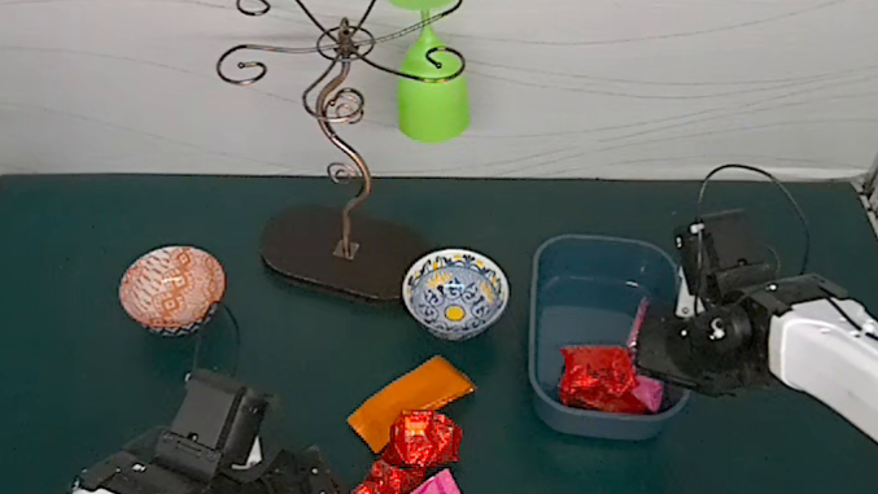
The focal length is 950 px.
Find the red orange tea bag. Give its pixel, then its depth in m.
(422, 436), 0.968 m
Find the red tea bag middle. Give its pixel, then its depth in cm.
(384, 481), 94.2 cm
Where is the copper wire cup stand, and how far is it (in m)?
(345, 256), 1.148 m
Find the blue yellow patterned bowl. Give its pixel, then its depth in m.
(454, 292), 1.120 m
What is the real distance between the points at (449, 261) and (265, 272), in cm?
22.7
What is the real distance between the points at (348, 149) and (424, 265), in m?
0.16
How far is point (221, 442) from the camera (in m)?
0.69
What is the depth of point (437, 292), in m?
1.12
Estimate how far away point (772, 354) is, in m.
0.69
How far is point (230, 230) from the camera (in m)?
1.18
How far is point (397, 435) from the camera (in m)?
0.95
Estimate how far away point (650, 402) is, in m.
1.00
